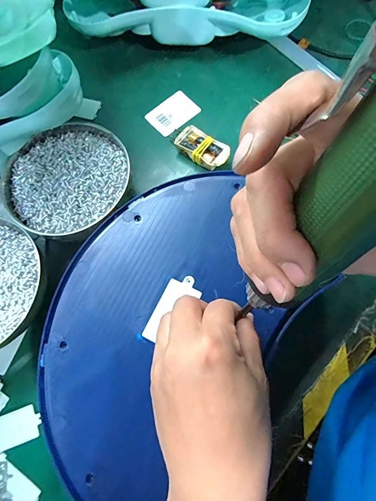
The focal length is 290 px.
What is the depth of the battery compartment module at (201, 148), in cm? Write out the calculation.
Opposite edges: (178, 135), (225, 162)
Real span ≈ 7.4 cm
Span in the image = √((225 - 178)² + (162 - 135)²) = 54 px
Distance = focal length · real span / span in the image = 290 · 7.4 / 54 = 39.7 cm
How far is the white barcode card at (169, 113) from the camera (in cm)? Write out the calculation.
Opposite edges: (153, 127), (190, 99)
Real span ≈ 6.8 cm
Span in the image = √((190 - 153)² + (127 - 99)²) = 46 px
Distance = focal length · real span / span in the image = 290 · 6.8 / 46 = 42.9 cm
